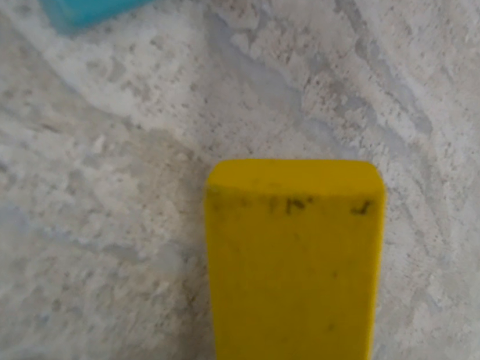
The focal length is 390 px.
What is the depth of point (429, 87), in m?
0.124
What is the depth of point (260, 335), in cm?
7.1
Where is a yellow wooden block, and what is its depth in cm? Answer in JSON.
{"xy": [291, 214], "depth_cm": 6.3}
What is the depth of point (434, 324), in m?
0.155
